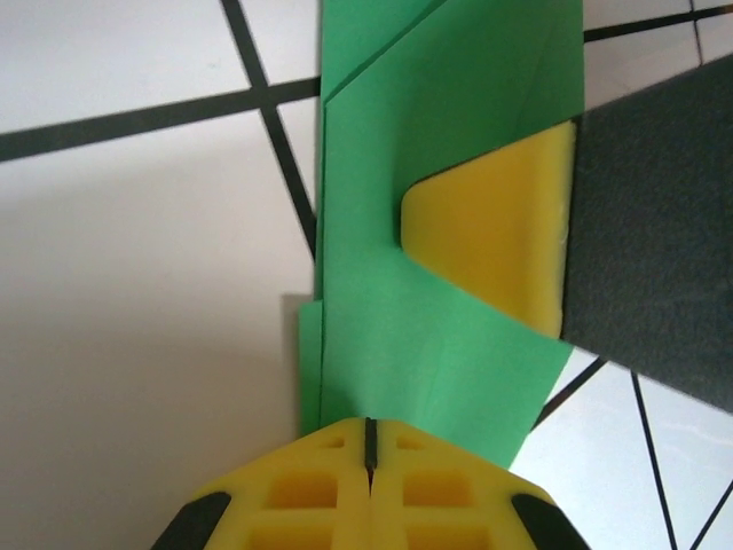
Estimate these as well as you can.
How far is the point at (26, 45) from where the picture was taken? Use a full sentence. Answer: In camera coordinates, the point at (26, 45) has a depth of 7 centimetres.
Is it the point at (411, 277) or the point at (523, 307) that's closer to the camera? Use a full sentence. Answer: The point at (411, 277) and the point at (523, 307) differ in depth, and the closer of them is the point at (523, 307).
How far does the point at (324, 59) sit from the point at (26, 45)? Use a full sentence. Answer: Between the point at (26, 45) and the point at (324, 59), the distance is 5 centimetres.
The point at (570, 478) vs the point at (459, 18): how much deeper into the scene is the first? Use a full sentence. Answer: The difference in camera distance, the point at (570, 478) minus the point at (459, 18), is 3 centimetres.
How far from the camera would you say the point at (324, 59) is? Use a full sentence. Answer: The distance from the camera to the point at (324, 59) is 9 centimetres.
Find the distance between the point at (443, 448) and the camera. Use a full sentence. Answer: From the lens, the point at (443, 448) is about 8 centimetres away.
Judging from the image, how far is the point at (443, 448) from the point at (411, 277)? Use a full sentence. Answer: The point at (443, 448) and the point at (411, 277) are 4 centimetres apart.
